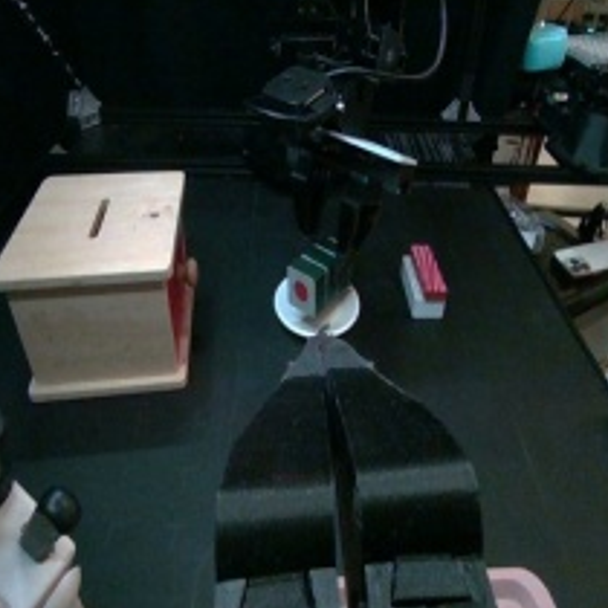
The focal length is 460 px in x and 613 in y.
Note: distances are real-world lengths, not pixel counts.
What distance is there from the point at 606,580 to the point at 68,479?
18.81 inches

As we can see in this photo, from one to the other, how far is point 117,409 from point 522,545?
40.3 cm

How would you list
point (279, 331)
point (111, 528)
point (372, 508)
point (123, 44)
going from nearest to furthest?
point (372, 508) → point (111, 528) → point (279, 331) → point (123, 44)

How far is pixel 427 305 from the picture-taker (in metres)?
0.566

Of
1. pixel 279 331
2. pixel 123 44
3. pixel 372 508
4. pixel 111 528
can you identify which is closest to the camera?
pixel 372 508

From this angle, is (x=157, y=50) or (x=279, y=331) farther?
(x=157, y=50)

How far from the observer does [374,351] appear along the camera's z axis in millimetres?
536

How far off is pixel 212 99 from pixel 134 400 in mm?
646

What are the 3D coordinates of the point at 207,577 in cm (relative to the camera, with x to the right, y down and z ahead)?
(-7.8, 16.6, 37.1)

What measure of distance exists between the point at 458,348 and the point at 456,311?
0.194 feet

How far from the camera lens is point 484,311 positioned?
23.21 inches

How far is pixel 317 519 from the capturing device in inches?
2.51

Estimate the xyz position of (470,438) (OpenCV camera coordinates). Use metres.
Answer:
(0.170, 0.103, 0.460)

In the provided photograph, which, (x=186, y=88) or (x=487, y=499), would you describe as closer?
(x=487, y=499)

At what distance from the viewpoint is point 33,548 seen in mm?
245

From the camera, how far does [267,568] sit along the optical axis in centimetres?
6.4

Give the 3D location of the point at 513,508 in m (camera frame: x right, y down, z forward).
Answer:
(0.192, 0.140, 0.412)

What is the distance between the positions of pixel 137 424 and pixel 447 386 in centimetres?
33.3

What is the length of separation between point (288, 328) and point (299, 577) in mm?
490

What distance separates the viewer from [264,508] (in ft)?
0.213

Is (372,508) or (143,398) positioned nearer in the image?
(372,508)

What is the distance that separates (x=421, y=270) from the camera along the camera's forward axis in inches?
22.89

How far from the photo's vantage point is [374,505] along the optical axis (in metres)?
0.063
